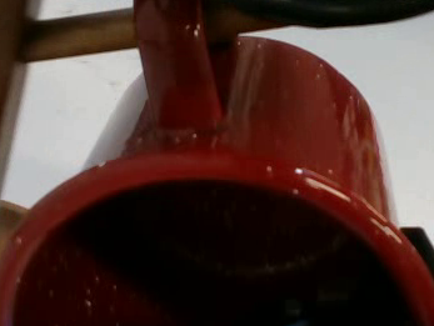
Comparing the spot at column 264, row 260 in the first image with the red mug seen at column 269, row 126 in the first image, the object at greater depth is the spot at column 264, row 260 in the first image.
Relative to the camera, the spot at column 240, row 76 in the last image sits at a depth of 16 centimetres.
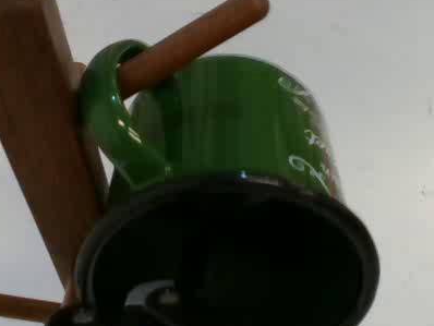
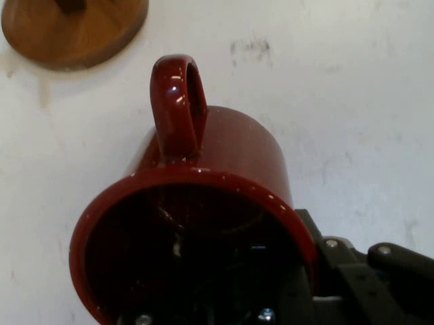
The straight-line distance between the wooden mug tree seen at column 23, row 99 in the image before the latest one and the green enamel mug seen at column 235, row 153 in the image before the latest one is 6 centimetres.
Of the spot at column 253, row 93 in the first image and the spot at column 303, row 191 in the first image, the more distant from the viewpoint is the spot at column 253, row 93 in the first image.
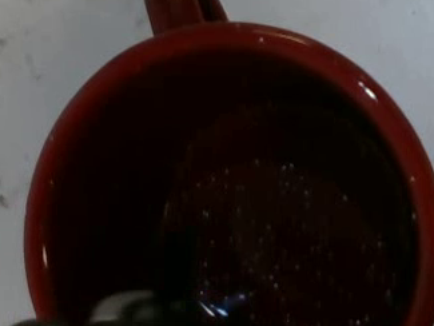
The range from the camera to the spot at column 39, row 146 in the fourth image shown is 30 centimetres.
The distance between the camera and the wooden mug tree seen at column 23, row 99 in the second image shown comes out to 17 centimetres.
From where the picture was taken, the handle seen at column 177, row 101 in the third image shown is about 13 centimetres away.
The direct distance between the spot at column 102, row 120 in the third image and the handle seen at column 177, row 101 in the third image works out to 25 centimetres.
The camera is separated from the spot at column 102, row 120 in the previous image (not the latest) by 36 centimetres.
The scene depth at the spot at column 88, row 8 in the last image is 29 centimetres.
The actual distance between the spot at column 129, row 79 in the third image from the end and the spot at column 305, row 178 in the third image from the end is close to 6 centimetres.
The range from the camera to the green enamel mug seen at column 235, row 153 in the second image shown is 17 centimetres.
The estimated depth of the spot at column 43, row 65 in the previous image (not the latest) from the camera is 39 centimetres.
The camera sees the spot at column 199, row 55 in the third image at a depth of 37 centimetres.
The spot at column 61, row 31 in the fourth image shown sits 29 centimetres from the camera.
